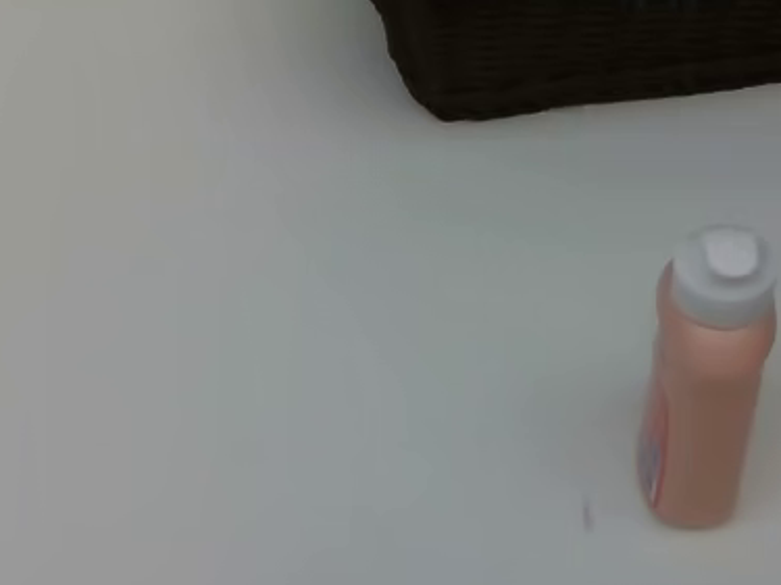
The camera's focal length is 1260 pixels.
Q: How far should the jaws open to grab the pink bottle, in m? Reply in plain English.
A: It measures about 0.032 m.
Q: Tell me the distance from the viewpoint to the pink bottle. Answer in m. Reply in plain English.
A: I'd say 0.362 m.
